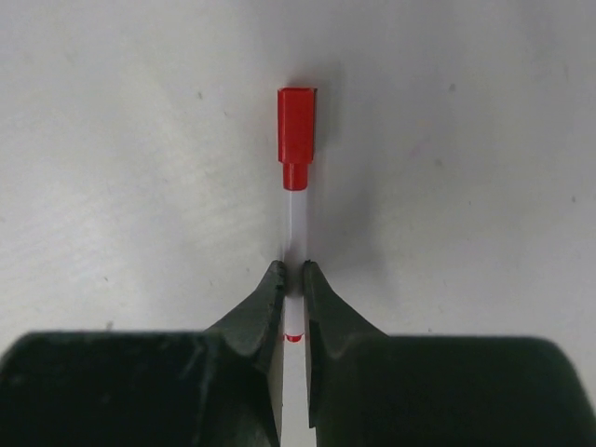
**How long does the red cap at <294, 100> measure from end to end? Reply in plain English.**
End to end, the red cap at <294, 100> spans about 1.4 in.

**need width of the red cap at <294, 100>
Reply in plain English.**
The red cap at <294, 100> is roughly 0.5 in across.

